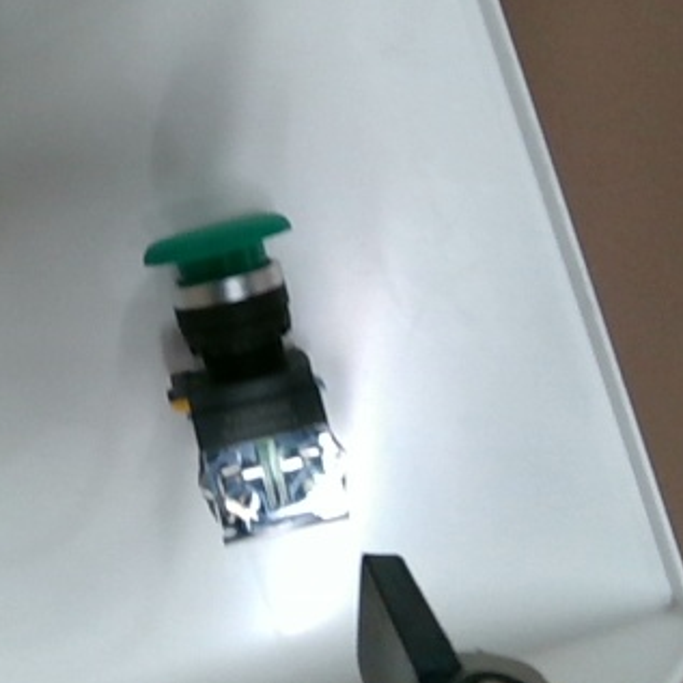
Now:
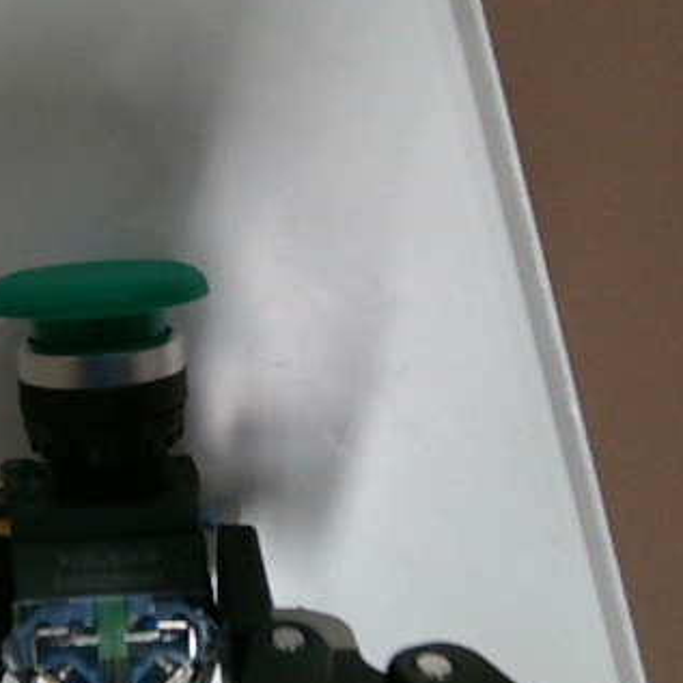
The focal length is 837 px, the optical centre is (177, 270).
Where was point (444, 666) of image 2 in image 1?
on the gripper
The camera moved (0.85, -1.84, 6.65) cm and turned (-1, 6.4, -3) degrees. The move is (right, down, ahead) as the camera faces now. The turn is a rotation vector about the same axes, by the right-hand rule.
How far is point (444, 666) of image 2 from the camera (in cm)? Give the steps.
In image 1: it moves with the camera, so can't triangulate
Estimated depth ≈ 10.7 cm
